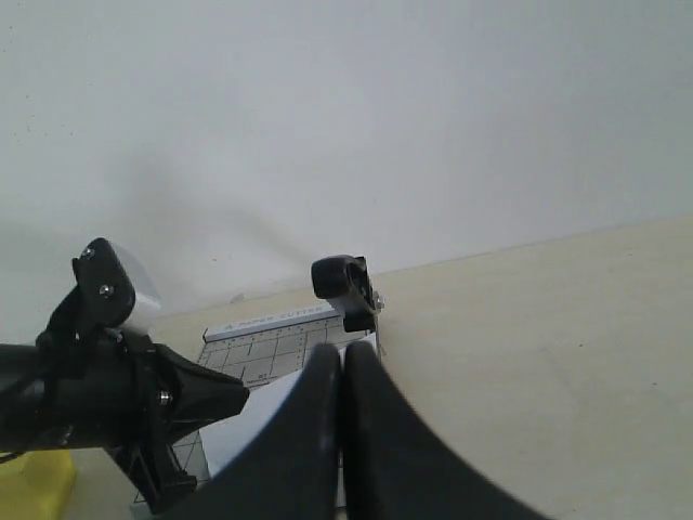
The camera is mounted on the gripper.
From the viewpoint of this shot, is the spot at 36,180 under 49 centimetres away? No
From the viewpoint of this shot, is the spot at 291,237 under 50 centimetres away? No
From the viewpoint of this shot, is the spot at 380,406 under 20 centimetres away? Yes
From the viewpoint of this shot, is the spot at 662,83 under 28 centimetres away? No
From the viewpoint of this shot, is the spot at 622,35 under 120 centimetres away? Yes
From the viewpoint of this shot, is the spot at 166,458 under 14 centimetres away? No
